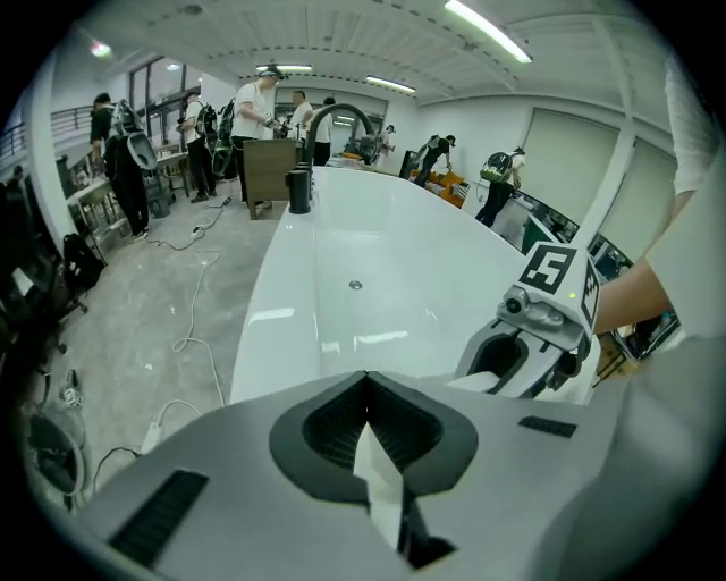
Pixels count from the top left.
The distance from the camera to the spot at pixel [273, 162] comes out to 46.2 inches.
Relative to the camera, the spot at pixel [278, 269] sits at a depth of 8.7 inches.
The distance of the spot at pixel [343, 202] from the spot at pixel [278, 269] is about 43.4 inches.
From the viewpoint of this photo, the spot at pixel [450, 209] is 29.9 inches away.
A string stretched from the spot at pixel [391, 194] to the spot at pixel [273, 162] would measure 41.5 inches.
